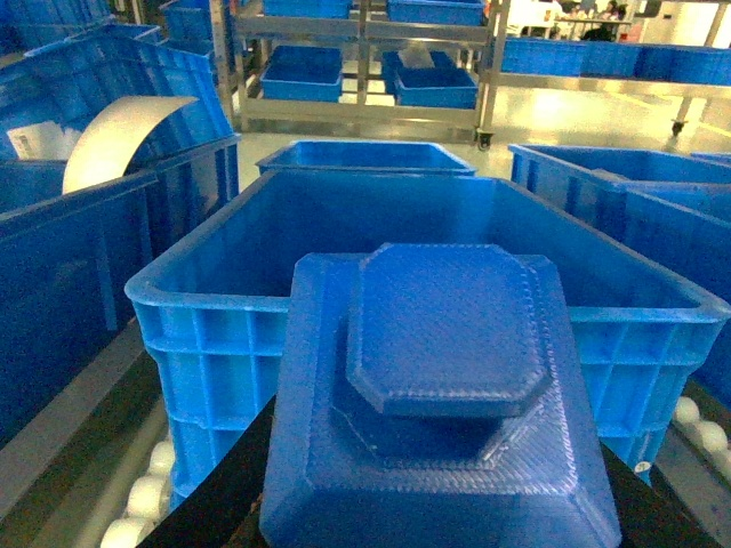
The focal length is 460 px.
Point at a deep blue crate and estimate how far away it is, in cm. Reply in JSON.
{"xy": [432, 381], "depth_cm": 5.6}
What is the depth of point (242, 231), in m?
0.422
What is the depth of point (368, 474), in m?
0.057
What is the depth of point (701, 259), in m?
0.465
